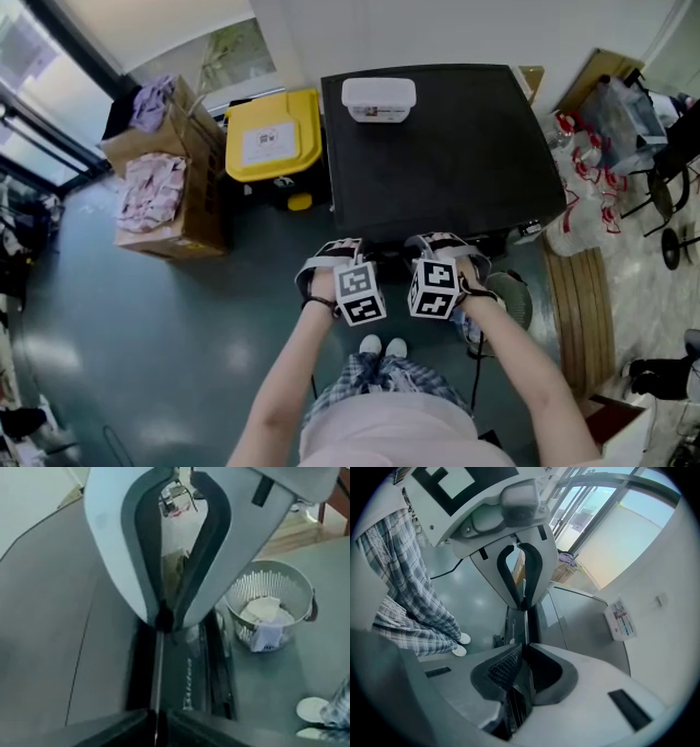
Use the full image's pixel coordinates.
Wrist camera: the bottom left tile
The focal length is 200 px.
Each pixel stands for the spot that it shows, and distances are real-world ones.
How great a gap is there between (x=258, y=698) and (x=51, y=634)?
2.993 ft

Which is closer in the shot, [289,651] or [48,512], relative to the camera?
[289,651]

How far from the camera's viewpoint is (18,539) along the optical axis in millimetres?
503

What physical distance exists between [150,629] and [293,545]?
1.602 metres

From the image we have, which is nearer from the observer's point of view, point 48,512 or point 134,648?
point 134,648

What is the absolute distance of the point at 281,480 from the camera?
0.298 feet

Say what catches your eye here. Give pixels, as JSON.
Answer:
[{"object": "wire waste basket", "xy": [270, 601]}]

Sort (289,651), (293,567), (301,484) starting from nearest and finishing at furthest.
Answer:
(301,484) < (293,567) < (289,651)

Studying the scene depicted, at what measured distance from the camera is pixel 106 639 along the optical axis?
5.48 inches

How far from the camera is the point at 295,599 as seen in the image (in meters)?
0.839

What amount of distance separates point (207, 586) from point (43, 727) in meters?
0.153

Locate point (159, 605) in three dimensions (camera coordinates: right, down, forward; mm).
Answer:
(-10, -1, 131)

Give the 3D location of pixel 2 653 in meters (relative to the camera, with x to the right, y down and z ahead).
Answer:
(-0.198, 0.054, 0.175)

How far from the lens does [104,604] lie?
0.163 meters

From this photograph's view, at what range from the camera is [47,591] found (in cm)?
21.6

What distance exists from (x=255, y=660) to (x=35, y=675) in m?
0.958

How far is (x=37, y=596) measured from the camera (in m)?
0.218

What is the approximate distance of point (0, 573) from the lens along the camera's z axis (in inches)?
14.46
